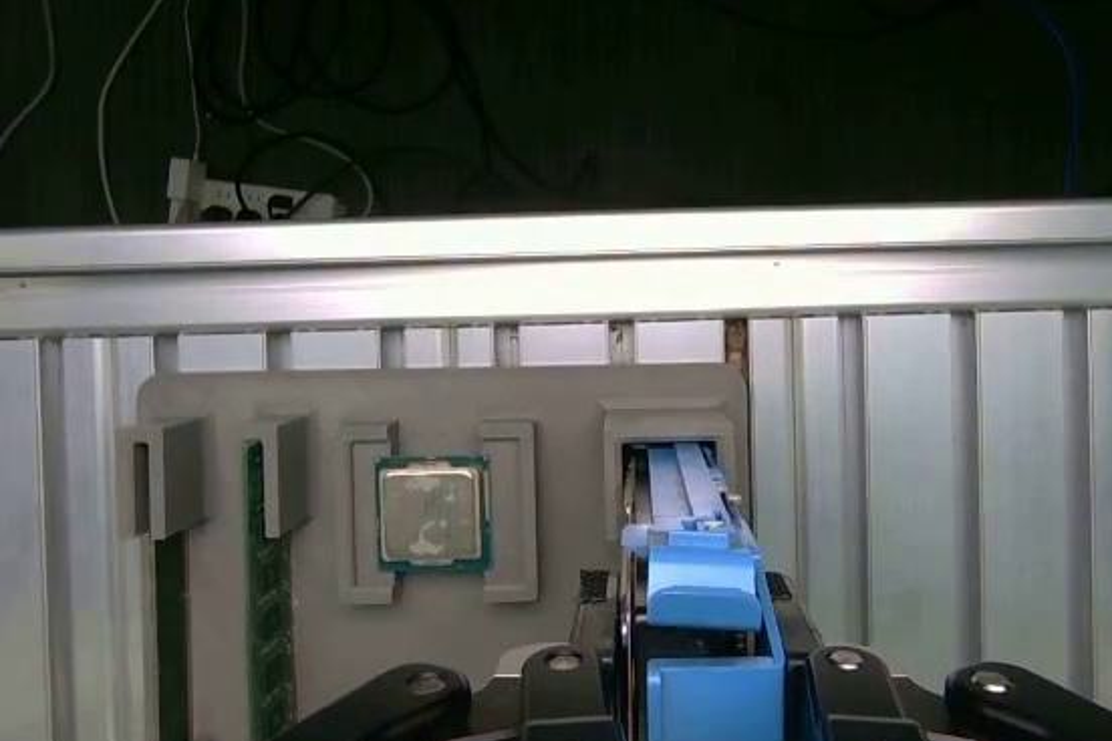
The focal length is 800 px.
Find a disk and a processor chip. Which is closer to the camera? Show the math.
Disk: at (679, 488), depth ≈ 19.2 cm
Processor chip: at (434, 514), depth ≈ 25.6 cm
Comparison: 19.2 < 25.6
Closer: disk
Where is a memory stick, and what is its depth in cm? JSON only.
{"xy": [258, 601], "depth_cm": 24.7}
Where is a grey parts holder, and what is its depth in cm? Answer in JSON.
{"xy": [546, 397], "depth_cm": 26.9}
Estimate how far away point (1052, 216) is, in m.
0.278
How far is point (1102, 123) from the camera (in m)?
1.128
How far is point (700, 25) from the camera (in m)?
1.114
